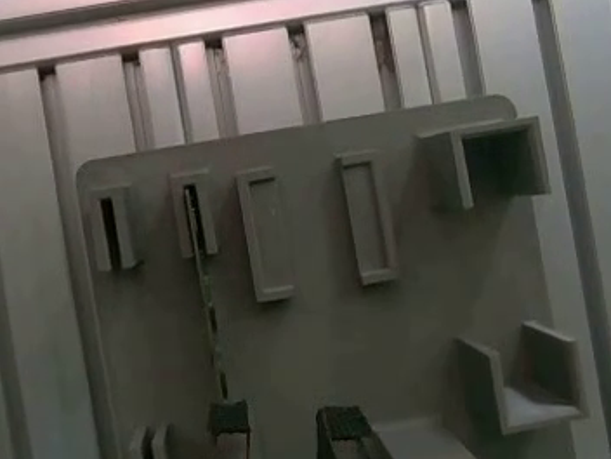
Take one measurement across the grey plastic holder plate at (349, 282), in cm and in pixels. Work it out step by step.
True size ≈ 21.1 cm
Edges: (97, 385), (548, 310)
Size in the image = √((548 − 97)² + (385 − 310)²) = 457 px
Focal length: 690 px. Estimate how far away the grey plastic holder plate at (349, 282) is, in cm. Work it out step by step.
Depth = focal length × true size / size in the image = 690 × 21.1 / 457 = 31.9 cm
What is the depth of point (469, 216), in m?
0.32
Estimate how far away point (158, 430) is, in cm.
30.4
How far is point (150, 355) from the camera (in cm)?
31.2
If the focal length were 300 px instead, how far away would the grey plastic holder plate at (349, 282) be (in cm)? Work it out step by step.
Depth = focal length × true size / size in the image = 300 × 21.1 / 457 = 13.9 cm
